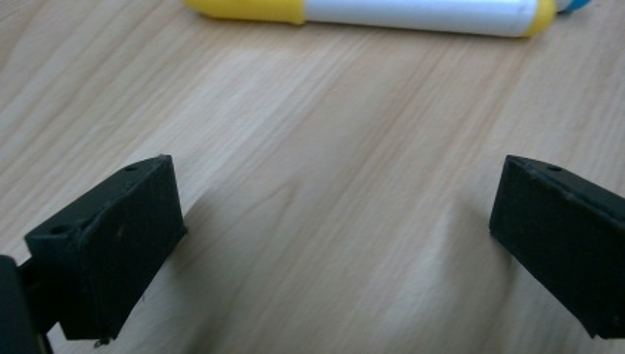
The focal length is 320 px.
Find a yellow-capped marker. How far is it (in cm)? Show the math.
Pixel: (504, 18)
Endpoints: (227, 18), (552, 18)
Apparent span = 552 − 227 = 325 px
True span ≈ 11.9 cm
Depth = focal length × true span / apparent span = 320 × 11.9 / 325 = 11.7 cm
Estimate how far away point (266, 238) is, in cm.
9.3
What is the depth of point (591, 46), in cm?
12.2
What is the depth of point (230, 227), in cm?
9.5
